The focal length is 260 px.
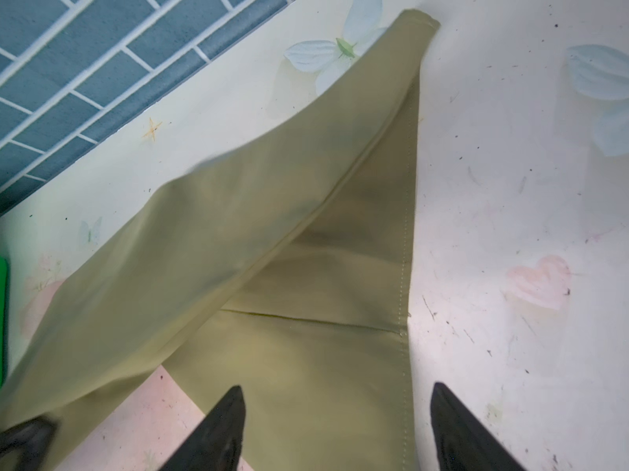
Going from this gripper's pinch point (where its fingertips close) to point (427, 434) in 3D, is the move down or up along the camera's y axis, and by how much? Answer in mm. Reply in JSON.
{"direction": "down", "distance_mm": 76}

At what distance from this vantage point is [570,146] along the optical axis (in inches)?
6.94

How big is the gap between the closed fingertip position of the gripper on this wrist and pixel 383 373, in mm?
116

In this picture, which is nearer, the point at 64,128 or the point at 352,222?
the point at 352,222

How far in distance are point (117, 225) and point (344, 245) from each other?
0.983 ft

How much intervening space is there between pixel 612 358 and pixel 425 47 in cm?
25.1

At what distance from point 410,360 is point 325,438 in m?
0.084

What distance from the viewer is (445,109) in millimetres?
214

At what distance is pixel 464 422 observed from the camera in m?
0.070

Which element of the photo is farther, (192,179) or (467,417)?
(192,179)

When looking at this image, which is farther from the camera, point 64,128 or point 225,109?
point 64,128

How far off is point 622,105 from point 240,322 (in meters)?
0.322

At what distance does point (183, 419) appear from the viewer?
0.838ft

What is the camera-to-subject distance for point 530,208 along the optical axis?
0.585 feet

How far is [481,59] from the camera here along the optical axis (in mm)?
211

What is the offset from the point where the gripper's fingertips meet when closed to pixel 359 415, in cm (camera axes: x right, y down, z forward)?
(2.7, 7.0, 9.6)

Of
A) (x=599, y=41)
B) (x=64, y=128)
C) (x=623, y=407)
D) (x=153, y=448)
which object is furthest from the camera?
(x=64, y=128)

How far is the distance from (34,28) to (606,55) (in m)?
0.496

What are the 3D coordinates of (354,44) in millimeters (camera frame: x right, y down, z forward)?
(40, -173, 260)

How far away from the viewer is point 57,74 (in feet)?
1.056

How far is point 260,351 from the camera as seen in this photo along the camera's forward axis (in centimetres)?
22.7

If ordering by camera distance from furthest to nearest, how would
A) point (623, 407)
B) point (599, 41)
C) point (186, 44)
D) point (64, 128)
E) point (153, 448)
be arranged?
point (64, 128) → point (186, 44) → point (153, 448) → point (599, 41) → point (623, 407)

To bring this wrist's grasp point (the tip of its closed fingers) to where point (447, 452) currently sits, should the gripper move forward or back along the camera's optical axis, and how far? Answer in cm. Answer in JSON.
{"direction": "back", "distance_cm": 1.8}

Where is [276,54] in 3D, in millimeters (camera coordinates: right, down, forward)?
(-40, -183, 296)

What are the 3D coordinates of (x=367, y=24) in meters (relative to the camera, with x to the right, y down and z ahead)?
(0.052, -0.191, 0.259)

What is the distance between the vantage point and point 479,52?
0.213 metres

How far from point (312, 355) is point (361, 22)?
0.292 metres
